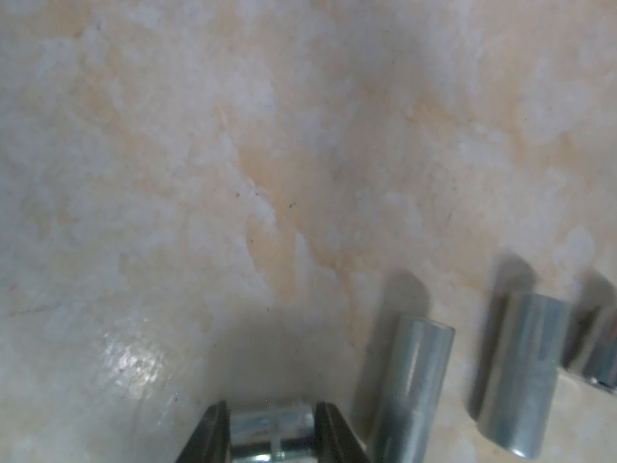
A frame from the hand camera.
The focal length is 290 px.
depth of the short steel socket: 9 centimetres
